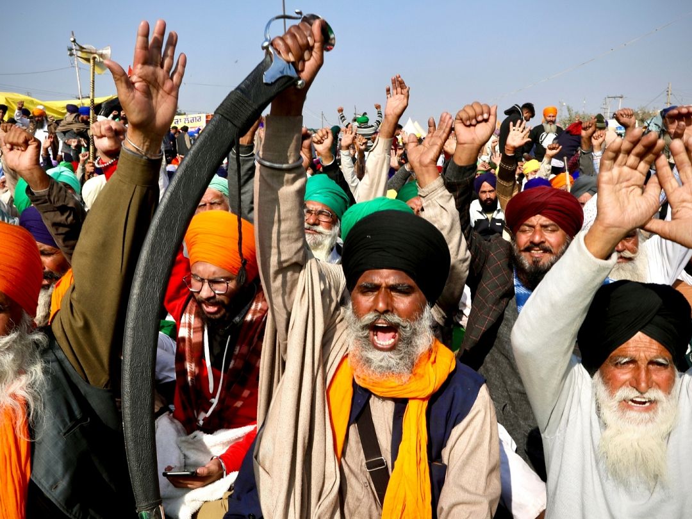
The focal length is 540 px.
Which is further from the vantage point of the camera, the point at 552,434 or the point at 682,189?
the point at 552,434

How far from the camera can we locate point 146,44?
1812 mm

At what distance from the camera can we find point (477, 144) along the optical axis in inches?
128

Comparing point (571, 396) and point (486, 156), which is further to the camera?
point (486, 156)

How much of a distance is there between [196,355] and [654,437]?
2231 mm

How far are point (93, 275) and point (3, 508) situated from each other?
2.86 feet

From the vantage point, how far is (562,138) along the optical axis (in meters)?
11.2

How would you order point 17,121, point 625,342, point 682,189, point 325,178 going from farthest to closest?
point 17,121, point 325,178, point 625,342, point 682,189

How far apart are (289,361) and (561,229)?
7.29 feet

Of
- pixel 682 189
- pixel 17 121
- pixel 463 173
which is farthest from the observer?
pixel 17 121

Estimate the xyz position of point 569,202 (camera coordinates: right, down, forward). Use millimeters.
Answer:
(1507, -386, 3617)

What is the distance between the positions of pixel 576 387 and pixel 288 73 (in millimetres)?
1746

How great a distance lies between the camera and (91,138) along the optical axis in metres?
7.01

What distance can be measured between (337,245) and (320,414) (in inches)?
112

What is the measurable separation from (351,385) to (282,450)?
42 centimetres

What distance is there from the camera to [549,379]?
84.7 inches

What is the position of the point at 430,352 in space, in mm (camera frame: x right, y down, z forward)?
(376, 416, 2394)

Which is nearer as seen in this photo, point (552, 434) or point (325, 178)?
point (552, 434)

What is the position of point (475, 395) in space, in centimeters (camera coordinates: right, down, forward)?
(54, 57, 225)

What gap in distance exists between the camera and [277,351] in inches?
91.3

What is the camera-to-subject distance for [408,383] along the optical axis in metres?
2.28

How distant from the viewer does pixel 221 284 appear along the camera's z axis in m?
3.01

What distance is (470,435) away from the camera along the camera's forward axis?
2172 millimetres
